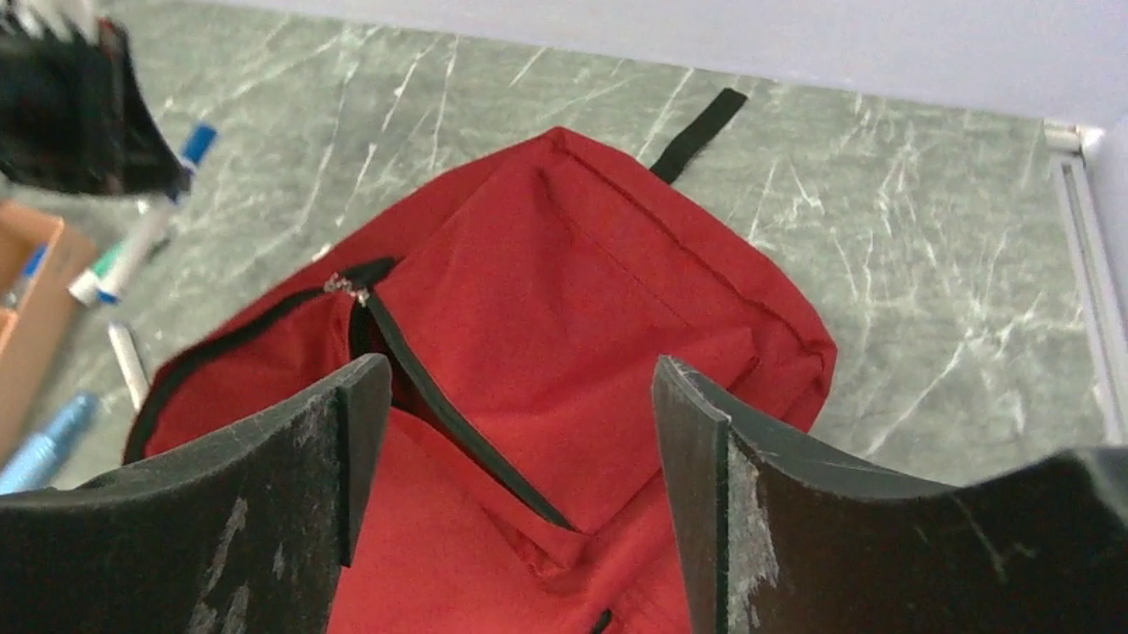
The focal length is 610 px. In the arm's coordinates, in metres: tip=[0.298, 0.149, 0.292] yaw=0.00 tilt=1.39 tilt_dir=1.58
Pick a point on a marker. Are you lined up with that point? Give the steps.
Marker: at (150, 227)
Where the gripper would land if it went straight down: (540, 506)
Error right in the picture ≈ -0.288 m
Error up in the picture ≈ 0.201 m
Picture right, in the arm's axes = (cos(yaw), sin(yaw)) = (cos(0.00), sin(0.00)) = (1.000, 0.000)
Picture up, in the arm's axes = (-sin(yaw), cos(yaw)) = (0.000, 1.000)
Move = error right × picture right + error up × picture up = -0.288 × (1.000, 0.000) + 0.201 × (0.000, 1.000) = (-0.288, 0.201) m
Target = tip + move = (0.298, 0.149) + (-0.288, 0.201) = (0.010, 0.350) m
Length of the move = √((-0.288)² + 0.201²) = 0.351 m
Lined up (within 0.02 m)? 0.351 ≥ 0.02, so no
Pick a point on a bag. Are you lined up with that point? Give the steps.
Bag: at (543, 272)
Where the gripper would land if it went straight down: (540, 506)
Error right in the picture ≈ 0.000 m
Error up in the picture ≈ 0.153 m
Picture right, in the arm's axes = (cos(yaw), sin(yaw)) = (cos(0.00), sin(0.00)) = (1.000, 0.000)
Picture up, in the arm's axes = (-sin(yaw), cos(yaw)) = (0.000, 1.000)
Move = error right × picture right + error up × picture up = 0.000 × (1.000, 0.000) + 0.153 × (0.000, 1.000) = (0.000, 0.153) m
Target = tip + move = (0.298, 0.149) + (0.000, 0.153) = (0.298, 0.302) m
Length of the move = √(0.000² + 0.153²) = 0.153 m
Lined up (within 0.02 m)? 0.153 ≥ 0.02, so no
